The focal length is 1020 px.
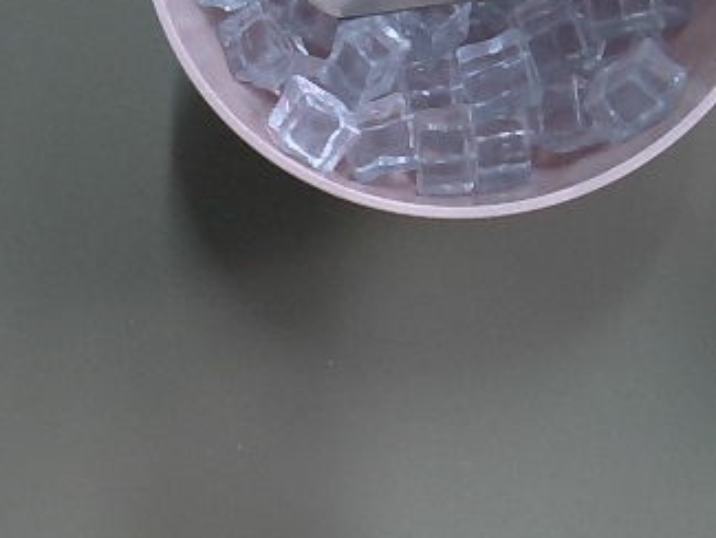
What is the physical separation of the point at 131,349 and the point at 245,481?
0.070m

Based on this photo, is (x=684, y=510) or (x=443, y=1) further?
(x=684, y=510)

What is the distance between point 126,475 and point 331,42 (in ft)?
0.611

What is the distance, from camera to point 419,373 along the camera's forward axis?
1.314 ft

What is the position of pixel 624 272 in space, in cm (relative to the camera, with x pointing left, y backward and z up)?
(-10.3, -40.1, -0.2)

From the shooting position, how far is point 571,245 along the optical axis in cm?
40.3

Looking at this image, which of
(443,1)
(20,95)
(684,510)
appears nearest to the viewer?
(443,1)

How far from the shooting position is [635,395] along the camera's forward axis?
39.6 cm

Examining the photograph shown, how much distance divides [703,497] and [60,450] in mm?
253

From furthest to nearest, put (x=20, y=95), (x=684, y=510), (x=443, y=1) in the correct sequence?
(x=20, y=95)
(x=684, y=510)
(x=443, y=1)

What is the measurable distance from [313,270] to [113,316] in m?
0.083

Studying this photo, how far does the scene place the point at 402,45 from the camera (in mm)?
352

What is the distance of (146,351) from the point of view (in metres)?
0.406

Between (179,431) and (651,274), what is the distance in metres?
0.195

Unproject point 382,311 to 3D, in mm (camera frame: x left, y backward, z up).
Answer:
(-9, -403, -17)

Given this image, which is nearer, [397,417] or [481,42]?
[481,42]

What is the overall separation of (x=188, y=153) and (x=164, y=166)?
0.011 metres

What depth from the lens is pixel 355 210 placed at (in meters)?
0.407

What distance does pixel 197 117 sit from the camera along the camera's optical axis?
41.4 centimetres

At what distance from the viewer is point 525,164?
0.358 meters

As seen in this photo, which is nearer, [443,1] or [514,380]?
[443,1]

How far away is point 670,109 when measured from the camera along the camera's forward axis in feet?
1.106

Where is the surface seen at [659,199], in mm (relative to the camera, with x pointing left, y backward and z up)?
(-117, -403, 27)
